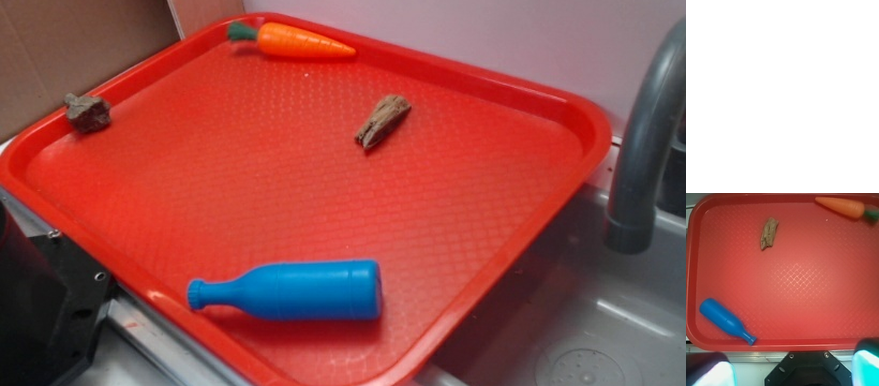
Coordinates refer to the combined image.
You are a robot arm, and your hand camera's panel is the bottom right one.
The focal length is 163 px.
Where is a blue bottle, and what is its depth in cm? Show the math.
Pixel: (725, 319)
Endpoints: (702, 302), (753, 343)
Span in pixels = √((753 − 702)² + (343 − 302)²) = 65 px
Physical span ≈ 11.3 cm
Distance from the camera = focal length × physical span / span in pixels = 163 × 11.3 / 65 = 28.3 cm
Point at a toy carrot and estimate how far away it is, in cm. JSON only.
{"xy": [845, 206], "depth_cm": 30.1}
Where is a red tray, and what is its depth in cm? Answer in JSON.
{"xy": [794, 342], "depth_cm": 28.3}
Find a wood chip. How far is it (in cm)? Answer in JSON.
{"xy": [768, 233], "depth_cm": 29.4}
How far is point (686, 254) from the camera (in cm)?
29.0
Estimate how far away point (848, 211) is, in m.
0.304
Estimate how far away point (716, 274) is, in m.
0.297
